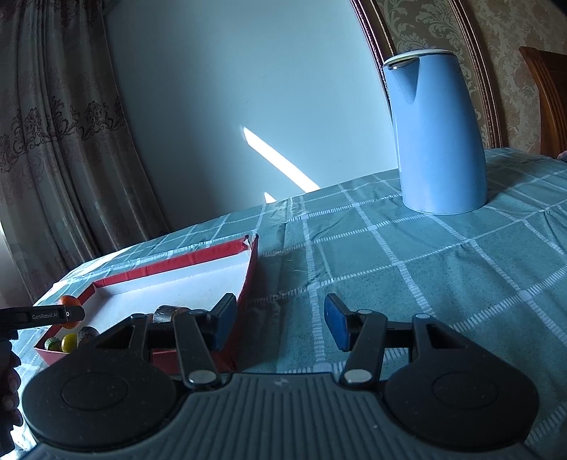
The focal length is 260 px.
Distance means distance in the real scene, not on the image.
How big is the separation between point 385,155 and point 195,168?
0.852m

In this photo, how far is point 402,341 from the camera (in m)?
0.084

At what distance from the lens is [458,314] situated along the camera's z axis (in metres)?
0.164

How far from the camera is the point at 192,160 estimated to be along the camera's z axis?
3.887 feet

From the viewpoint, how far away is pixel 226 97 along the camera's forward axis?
1.008 m

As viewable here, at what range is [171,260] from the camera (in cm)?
37.0

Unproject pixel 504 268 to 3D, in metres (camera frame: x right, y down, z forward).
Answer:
(0.209, 0.031, 0.181)

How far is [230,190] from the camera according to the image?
1202mm

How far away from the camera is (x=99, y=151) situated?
1.041 metres

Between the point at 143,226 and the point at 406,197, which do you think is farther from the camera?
the point at 143,226

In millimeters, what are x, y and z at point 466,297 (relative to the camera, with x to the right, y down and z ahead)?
(153, 51, 175)

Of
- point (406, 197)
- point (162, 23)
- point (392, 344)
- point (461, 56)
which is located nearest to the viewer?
point (392, 344)

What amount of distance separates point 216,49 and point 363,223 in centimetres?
104.4

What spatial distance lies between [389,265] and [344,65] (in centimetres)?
86.8

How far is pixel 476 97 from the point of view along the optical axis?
2.074ft

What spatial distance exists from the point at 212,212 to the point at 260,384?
1281 millimetres

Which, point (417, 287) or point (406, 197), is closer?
point (417, 287)

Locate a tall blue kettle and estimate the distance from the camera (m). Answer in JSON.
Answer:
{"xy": [439, 141], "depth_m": 0.285}
